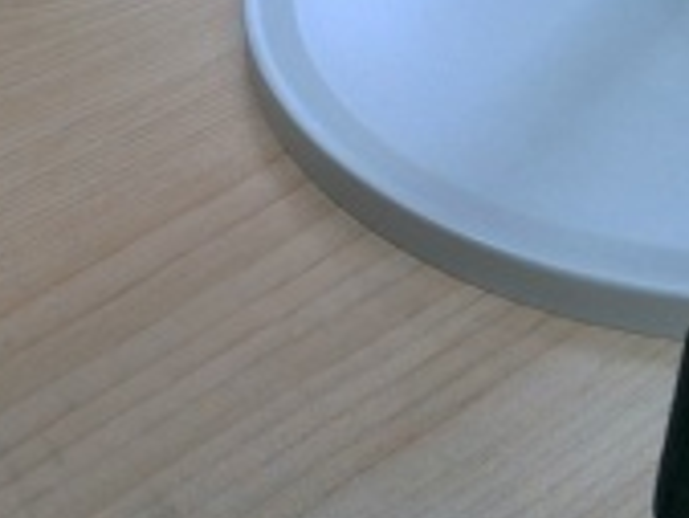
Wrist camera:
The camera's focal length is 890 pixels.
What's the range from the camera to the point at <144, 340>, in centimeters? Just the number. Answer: 18.1
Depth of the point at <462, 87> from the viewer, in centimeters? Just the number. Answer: 21.0
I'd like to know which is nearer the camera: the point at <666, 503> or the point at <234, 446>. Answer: point at <666, 503>
